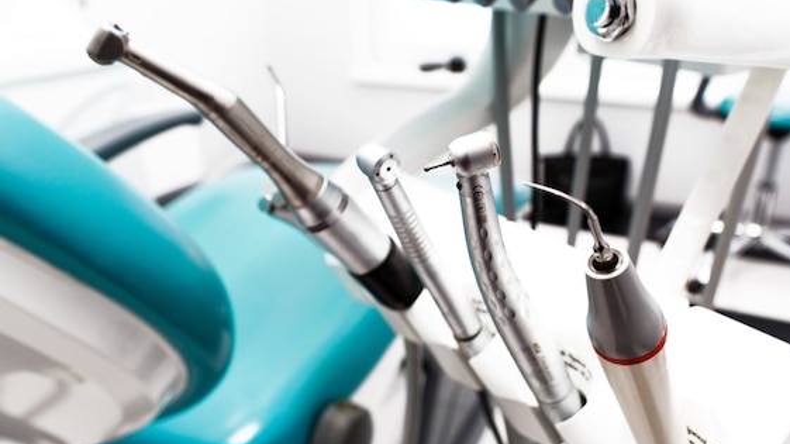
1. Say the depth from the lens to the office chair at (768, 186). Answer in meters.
~1.682 meters
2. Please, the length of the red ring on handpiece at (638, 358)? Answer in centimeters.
~2.1 centimeters
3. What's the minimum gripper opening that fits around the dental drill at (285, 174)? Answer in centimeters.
~2.4 centimeters
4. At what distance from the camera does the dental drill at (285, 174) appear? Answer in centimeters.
~29.3 centimeters
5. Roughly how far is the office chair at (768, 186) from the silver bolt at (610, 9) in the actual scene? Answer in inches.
~62.1 inches
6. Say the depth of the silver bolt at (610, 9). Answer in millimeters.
~260 millimeters
